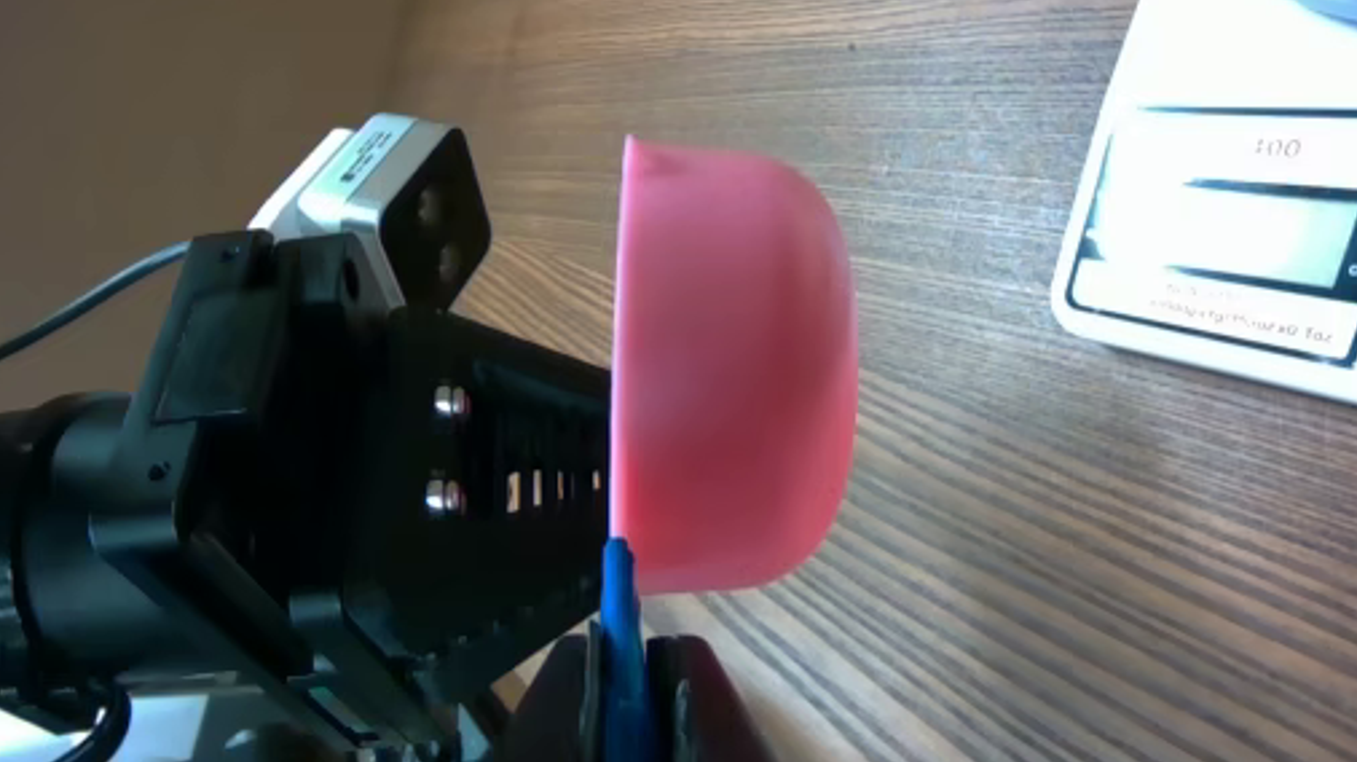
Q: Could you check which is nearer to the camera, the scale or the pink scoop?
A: pink scoop
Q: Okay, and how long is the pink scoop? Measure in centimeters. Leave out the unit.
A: 6.4
